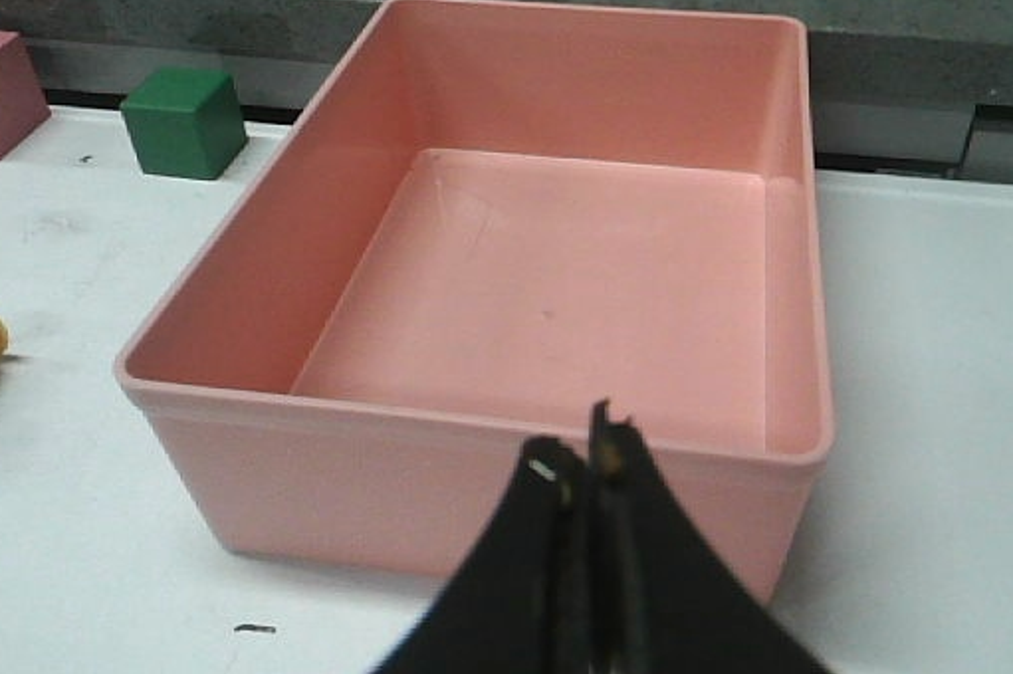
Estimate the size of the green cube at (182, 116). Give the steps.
Actual size ≈ 7.0 cm
Edges: (169, 68), (198, 177)
Size in pixels = √((198 - 169)² + (177 - 68)²) = 113 px
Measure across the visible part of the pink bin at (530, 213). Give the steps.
Actual size ≈ 23.7 cm
Edges: (190, 265), (821, 311)
Size in pixels = √((821 - 190)² + (311 - 265)²) = 633 px
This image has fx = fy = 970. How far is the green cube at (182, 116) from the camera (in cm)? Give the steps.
Distance from the camera = focal length × actual size / size in pixels = 970 × 7.0 / 113 = 60.1 cm
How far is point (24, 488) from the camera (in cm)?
42.0
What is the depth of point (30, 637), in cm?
36.6
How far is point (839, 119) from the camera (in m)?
0.594
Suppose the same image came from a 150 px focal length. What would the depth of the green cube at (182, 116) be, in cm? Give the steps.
Distance from the camera = focal length × actual size / size in pixels = 150 × 7.0 / 113 = 9.3 cm
